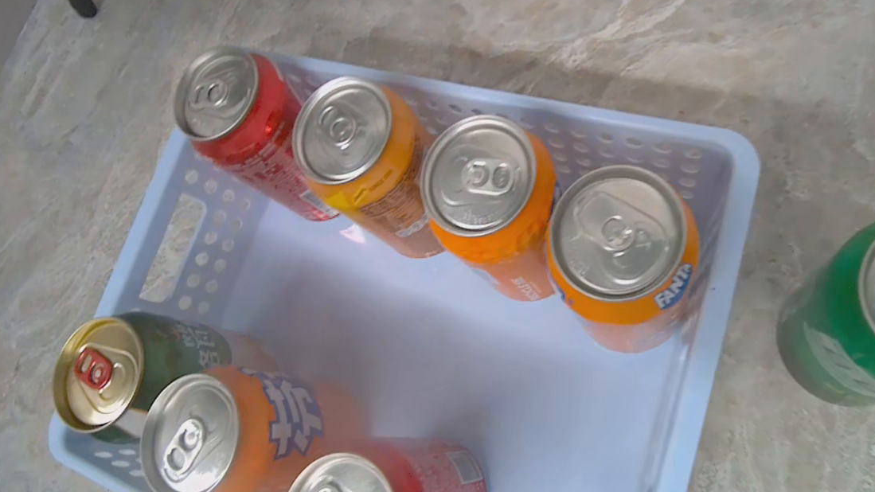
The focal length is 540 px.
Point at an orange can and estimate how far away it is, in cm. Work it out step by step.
Pixel: (490, 172)
Edge pixels: (425, 206), (552, 209)
Size in the image = √((552 − 425)² + (209 − 206)²) = 127 px
Actual size ≈ 5.8 cm
Depth = focal length × actual size / size in the image = 540 × 5.8 / 127 = 24.7 cm
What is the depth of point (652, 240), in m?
0.22
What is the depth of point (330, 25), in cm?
44.8
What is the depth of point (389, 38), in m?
0.43
